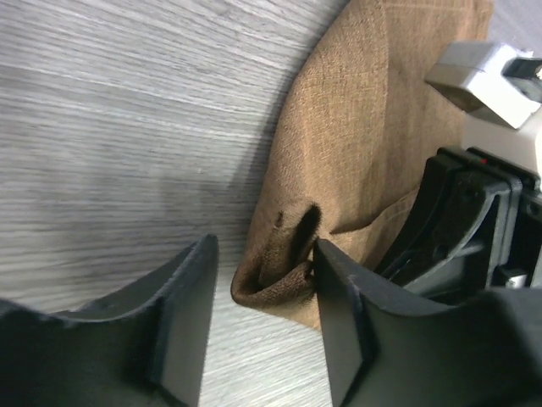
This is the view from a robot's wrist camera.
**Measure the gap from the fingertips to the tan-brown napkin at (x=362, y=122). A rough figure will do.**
4 in

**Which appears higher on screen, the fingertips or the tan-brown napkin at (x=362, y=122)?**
the tan-brown napkin at (x=362, y=122)

